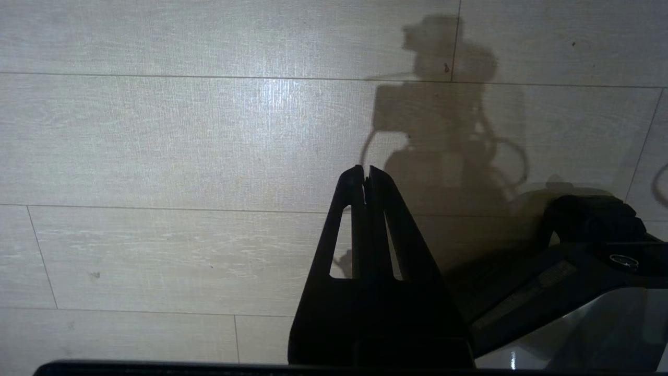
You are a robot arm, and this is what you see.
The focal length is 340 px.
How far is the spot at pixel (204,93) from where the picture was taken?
46.9 centimetres.
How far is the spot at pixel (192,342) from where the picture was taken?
61.1 centimetres.
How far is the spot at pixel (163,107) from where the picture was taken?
47.6 centimetres.
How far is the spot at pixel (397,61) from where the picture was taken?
45.3 centimetres.
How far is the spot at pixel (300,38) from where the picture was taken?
44.5 centimetres.
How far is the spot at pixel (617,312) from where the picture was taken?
28.4 centimetres.
